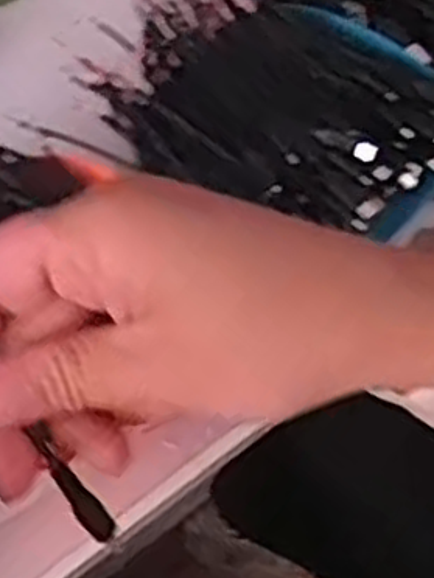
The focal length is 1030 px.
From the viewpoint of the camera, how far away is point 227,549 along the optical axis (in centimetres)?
91.2

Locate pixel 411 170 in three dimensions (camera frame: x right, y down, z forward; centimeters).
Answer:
(9.2, -5.7, 48.8)

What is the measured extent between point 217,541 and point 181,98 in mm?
530

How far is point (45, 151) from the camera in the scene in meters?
0.484

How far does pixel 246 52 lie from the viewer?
0.499 m

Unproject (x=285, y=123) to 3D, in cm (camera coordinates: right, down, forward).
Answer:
(3.2, -7.8, 48.4)

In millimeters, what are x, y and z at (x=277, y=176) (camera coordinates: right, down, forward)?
(28, -52, 472)

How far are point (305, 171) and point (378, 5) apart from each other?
11.5 cm

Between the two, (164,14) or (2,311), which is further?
(164,14)

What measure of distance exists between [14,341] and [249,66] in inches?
9.96

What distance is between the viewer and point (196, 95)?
19.10 inches

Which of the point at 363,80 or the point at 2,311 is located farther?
the point at 363,80

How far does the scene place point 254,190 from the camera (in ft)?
1.543

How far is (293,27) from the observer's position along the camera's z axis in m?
0.511

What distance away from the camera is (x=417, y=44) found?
517mm

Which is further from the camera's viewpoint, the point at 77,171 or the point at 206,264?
the point at 77,171

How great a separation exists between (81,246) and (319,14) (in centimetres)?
29.5

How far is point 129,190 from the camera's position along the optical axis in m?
0.272

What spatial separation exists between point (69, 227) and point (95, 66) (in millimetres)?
257

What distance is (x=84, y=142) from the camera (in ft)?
1.609

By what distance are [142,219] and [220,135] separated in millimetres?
220
